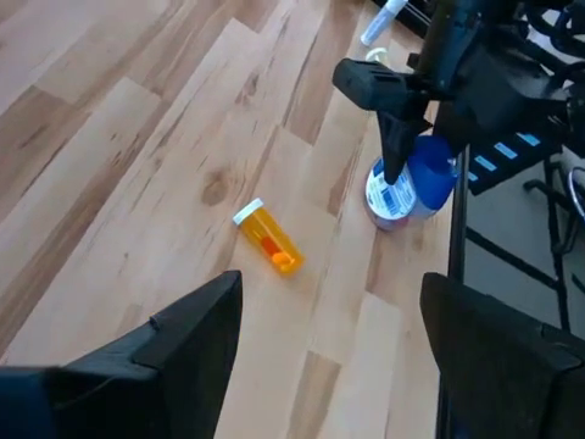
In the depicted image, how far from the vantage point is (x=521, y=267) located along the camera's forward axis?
1913 mm

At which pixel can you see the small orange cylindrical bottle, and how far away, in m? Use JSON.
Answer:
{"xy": [271, 237], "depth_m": 0.319}

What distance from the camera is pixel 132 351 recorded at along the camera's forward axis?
63 mm

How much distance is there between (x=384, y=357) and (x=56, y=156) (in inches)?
12.00

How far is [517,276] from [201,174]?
1954mm

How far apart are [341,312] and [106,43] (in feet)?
1.00

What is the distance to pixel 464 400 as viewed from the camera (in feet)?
0.27

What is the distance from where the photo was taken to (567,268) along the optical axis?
209.3 centimetres

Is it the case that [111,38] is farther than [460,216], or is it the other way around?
[460,216]

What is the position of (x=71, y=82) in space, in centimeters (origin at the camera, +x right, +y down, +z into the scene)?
(-17.3, -10.7, 31.2)

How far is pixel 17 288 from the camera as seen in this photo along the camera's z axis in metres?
0.24

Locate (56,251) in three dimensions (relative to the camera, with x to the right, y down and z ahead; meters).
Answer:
(-0.154, 0.021, 0.261)

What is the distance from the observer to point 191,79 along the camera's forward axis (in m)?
0.37

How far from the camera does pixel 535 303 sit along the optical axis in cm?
185.1

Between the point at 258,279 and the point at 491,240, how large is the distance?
1857 millimetres

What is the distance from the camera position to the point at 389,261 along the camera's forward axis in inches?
15.23

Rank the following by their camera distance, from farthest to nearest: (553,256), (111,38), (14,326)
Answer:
(553,256) > (111,38) > (14,326)

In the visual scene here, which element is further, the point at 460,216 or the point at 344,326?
the point at 460,216
